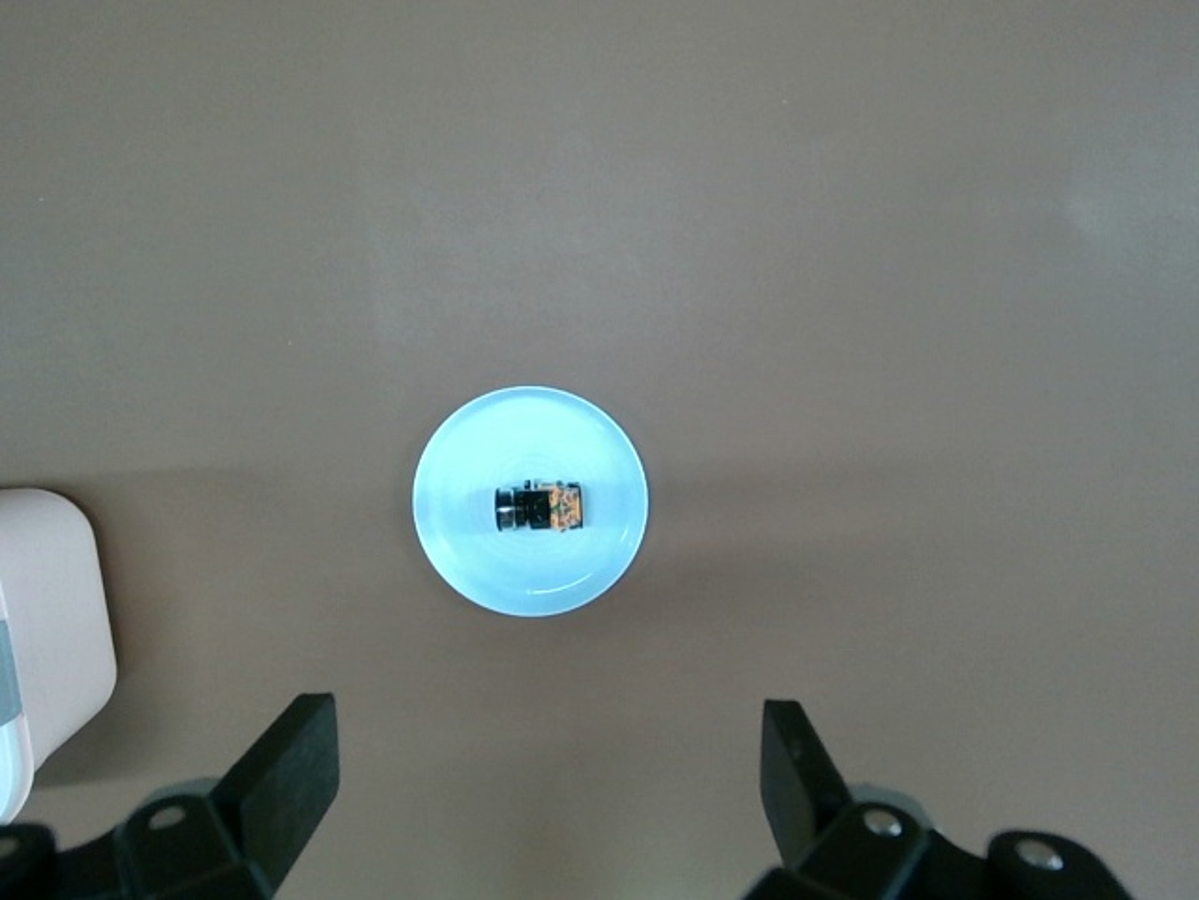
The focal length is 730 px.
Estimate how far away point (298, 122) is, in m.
0.547
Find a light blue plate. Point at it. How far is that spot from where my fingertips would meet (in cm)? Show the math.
Where the fingertips would meet: pixel (556, 717), depth ≈ 16.4 cm
Light blue plate: pixel (514, 435), depth ≈ 57.7 cm
Forward = object depth − fingertip depth = 57.7 − 16.4 = 41.3 cm
Right of the fingertips ≈ -6.1 cm
Down from the fingertips ≈ -7.3 cm
Total distance = √(forward² + right² + down²) = √(41.3² + (-6.1)² + (-7.3)²) = 42.4 cm
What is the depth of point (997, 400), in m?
0.588
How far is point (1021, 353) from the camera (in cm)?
58.3
